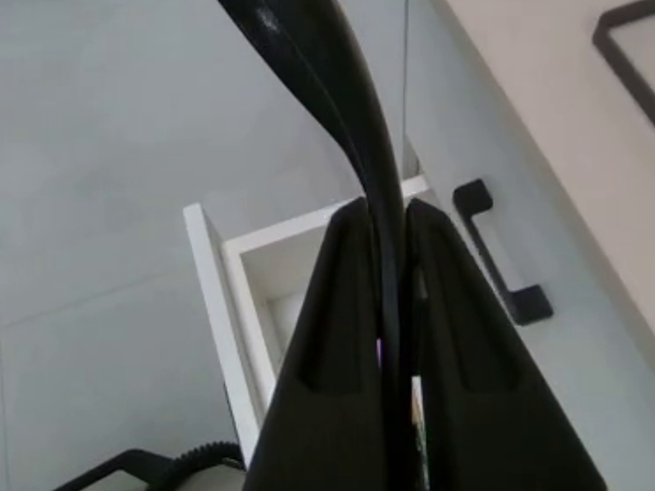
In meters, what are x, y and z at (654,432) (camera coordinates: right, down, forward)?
(0.154, 0.089, 0.264)

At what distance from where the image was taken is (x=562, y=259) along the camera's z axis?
11.67 inches

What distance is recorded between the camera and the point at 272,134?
4.025 feet

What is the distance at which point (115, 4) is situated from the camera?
57.44 inches

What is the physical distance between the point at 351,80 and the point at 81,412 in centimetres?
110.5

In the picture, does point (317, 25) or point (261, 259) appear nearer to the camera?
point (317, 25)

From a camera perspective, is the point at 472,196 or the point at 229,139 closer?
the point at 472,196

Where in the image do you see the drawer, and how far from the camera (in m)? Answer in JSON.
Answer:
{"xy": [250, 270], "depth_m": 0.593}

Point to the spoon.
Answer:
(300,39)

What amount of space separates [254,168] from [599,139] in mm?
997

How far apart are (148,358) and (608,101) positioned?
3.199ft

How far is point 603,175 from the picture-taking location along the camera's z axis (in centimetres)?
23.7

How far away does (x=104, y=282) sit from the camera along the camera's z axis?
114.4 cm

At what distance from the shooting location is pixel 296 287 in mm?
671

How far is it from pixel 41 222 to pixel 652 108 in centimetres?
123.8

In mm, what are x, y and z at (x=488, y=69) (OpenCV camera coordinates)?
(77, -85, 269)

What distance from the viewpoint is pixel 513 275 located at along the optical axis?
36.7 centimetres

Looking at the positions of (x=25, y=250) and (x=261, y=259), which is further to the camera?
(x=25, y=250)

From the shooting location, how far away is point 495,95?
271 millimetres
